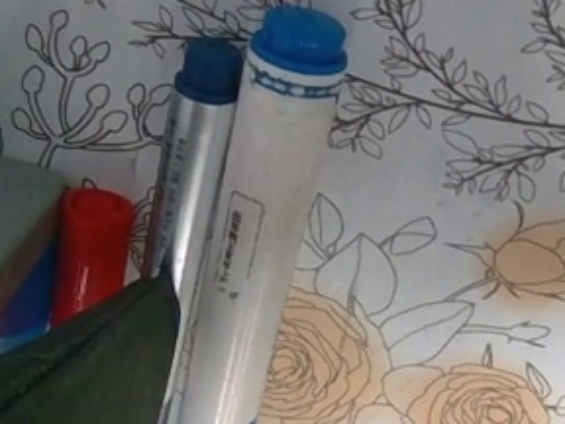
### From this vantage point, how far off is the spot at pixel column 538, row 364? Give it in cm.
16.2

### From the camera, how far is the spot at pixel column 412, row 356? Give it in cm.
16.6

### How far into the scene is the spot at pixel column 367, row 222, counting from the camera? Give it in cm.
15.3

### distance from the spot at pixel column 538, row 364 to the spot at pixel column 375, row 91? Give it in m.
0.065

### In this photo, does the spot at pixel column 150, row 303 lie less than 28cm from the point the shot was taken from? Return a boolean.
true

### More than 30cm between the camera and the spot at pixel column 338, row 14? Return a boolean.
false

